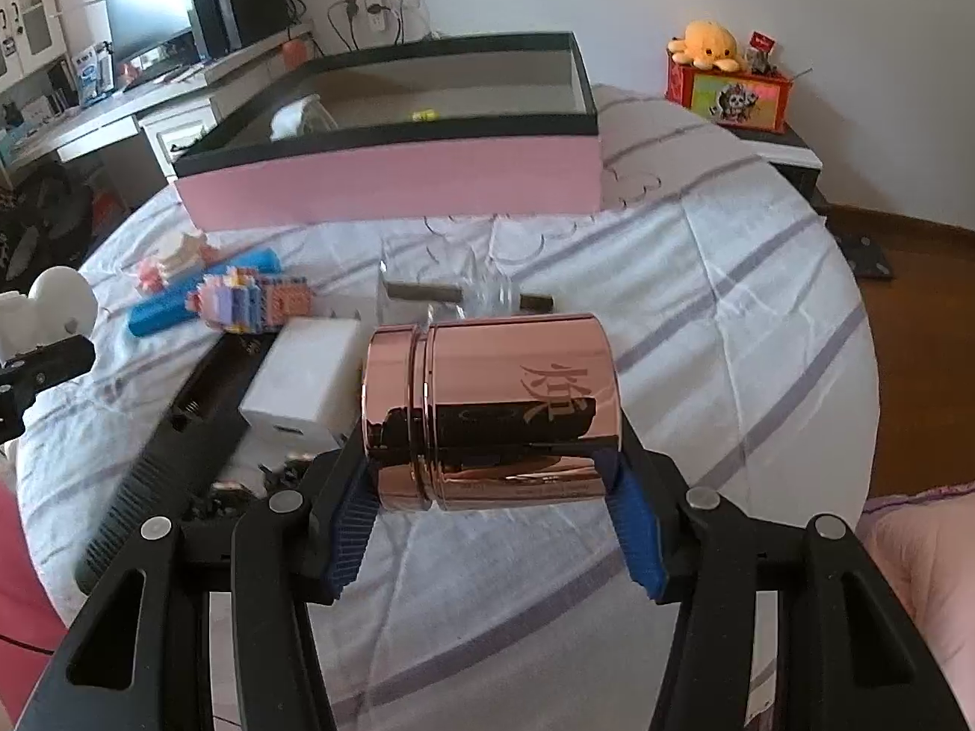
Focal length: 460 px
Q1. Packing a shelf left to right in the order shown in the photo, does the rose-gold metal canister at <480, 414> go in after or before the white charger block at <305, 390>?
A1. after

Q2. If the white charger block at <305, 390> started tipping sideways toward the rose-gold metal canister at <480, 414>, which side of the white charger block at <305, 390>, right or left as the camera sees it, would need a brace?
A2. right

Q3. If the gripper always grabs whichever remaining object is closest to the camera, would it grab the white charger block at <305, 390> later than the rose-gold metal canister at <480, 414>?
A3. yes

Q4. Does the white charger block at <305, 390> fail to be farther from the lens than the rose-gold metal canister at <480, 414>?
A4. no

